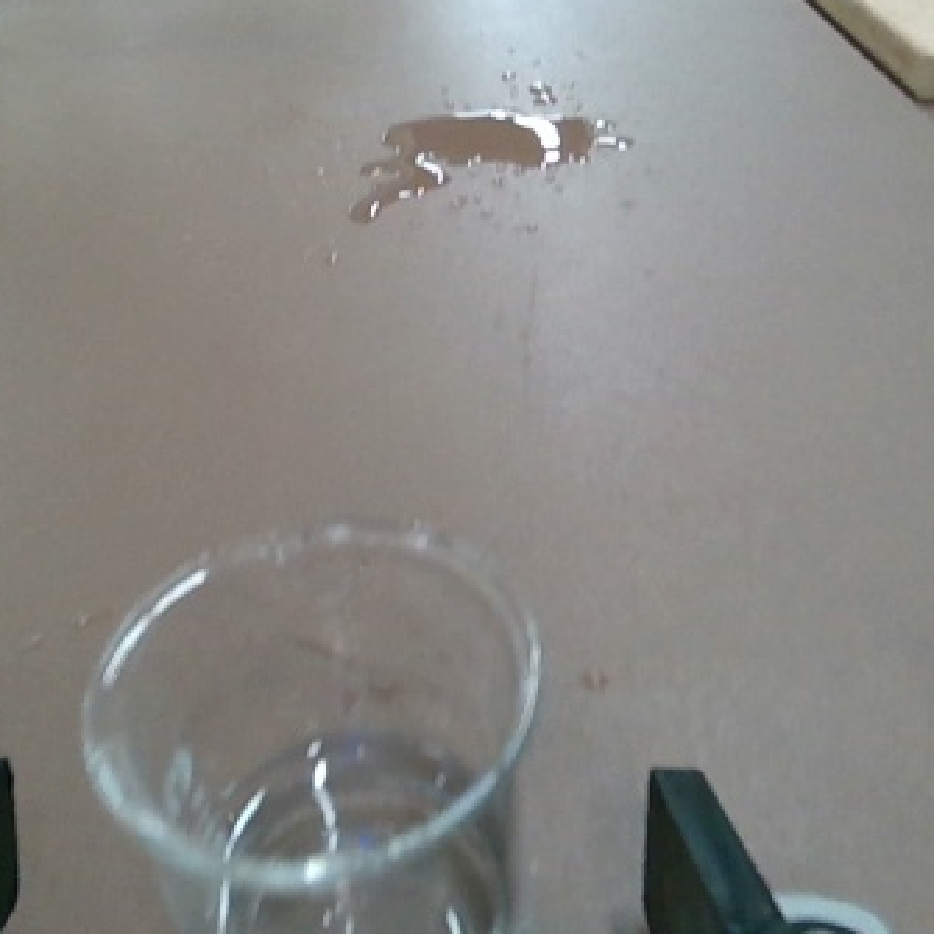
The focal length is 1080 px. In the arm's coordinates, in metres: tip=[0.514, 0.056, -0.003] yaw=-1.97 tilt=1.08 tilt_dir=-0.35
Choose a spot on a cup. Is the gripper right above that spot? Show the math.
Cup: at (319, 823)
Where the gripper would land: (345, 811)
Gap right in the image ≈ -0.005 m
Gap up in the image ≈ -0.002 m
Image right, in the arm's axes = (cos(yaw), sin(yaw)) = (cos(-1.97), sin(-1.97)) = (-0.389, -0.921)
Image up, in the arm's axes = (-sin(yaw), cos(yaw)) = (0.921, -0.389)
Move = gap right · image right + gap up · image up = -0.005 · (-0.389, -0.921) + (-0.002) · (0.921, -0.389) = (0.000, 0.005) m
Target = tip + move = (0.514, 0.056) + (0.000, 0.005) = (0.514, 0.061) m
Length of the move = √(0.000² + 0.005²) = 0.005 m
Lined up (within 0.02 m)? 0.005 < 0.02, so yes
